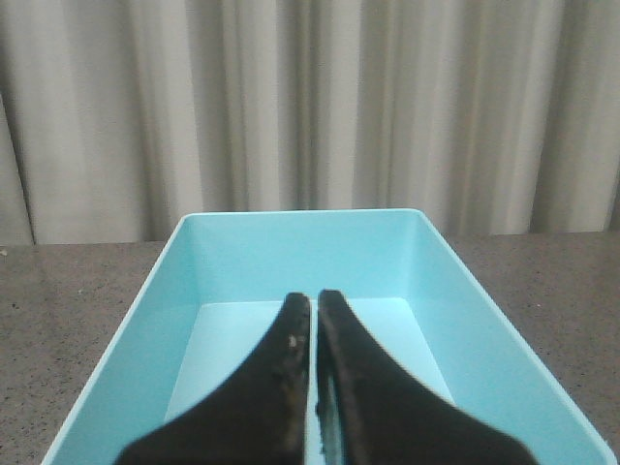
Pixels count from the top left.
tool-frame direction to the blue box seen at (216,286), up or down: down
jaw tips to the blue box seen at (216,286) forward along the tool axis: 34 centimetres
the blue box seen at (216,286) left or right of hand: left
